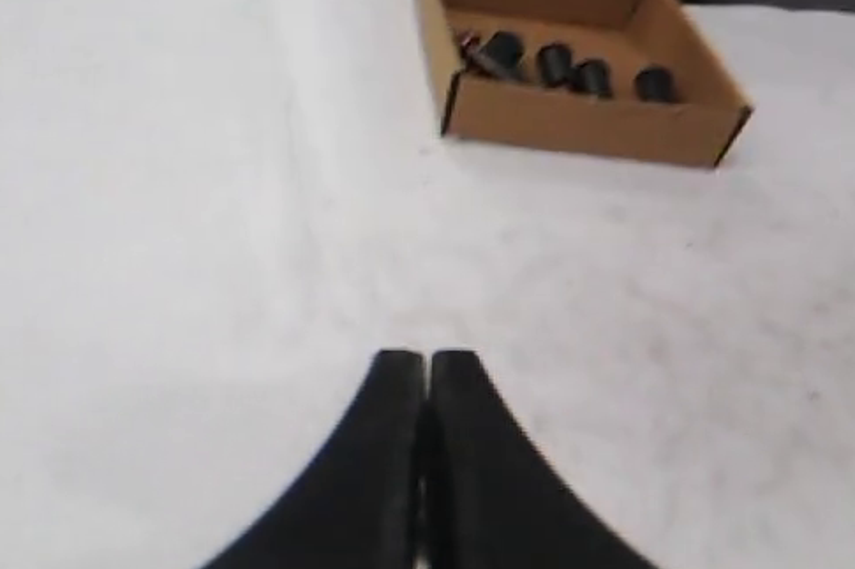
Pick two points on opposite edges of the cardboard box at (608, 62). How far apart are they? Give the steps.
Actual span ≈ 16.6 cm
Opposite edges: (422, 36), (734, 81)
Apparent span = √((734 - 422)² + (81 - 36)²) = 315 px
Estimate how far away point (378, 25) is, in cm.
51.2
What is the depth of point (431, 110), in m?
0.447
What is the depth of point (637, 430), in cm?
30.4
